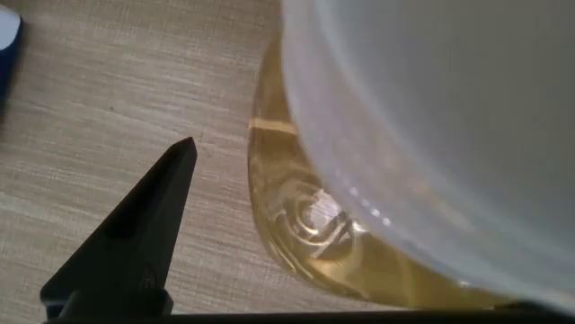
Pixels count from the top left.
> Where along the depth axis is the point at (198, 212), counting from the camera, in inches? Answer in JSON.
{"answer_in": 7.1}
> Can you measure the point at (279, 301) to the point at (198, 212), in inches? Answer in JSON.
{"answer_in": 2.8}
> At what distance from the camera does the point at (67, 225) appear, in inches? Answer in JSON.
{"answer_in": 7.3}
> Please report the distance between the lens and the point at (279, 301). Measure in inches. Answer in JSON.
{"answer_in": 6.8}
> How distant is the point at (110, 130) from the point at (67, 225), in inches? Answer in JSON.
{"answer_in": 2.6}
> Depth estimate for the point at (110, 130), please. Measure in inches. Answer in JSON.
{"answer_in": 7.5}
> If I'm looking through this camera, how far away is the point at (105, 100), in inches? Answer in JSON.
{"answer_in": 7.6}
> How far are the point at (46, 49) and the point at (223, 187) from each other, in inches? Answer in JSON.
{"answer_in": 6.3}
